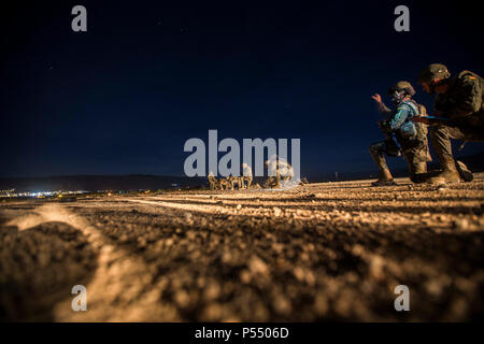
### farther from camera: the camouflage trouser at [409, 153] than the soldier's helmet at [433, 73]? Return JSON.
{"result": true}

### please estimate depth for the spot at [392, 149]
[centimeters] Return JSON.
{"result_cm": 261.5}

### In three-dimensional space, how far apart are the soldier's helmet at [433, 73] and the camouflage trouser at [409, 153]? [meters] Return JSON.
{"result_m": 0.902}

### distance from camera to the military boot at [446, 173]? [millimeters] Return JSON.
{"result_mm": 2127}

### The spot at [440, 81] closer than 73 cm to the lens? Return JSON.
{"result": false}

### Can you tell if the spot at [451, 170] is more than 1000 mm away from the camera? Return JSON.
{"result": true}

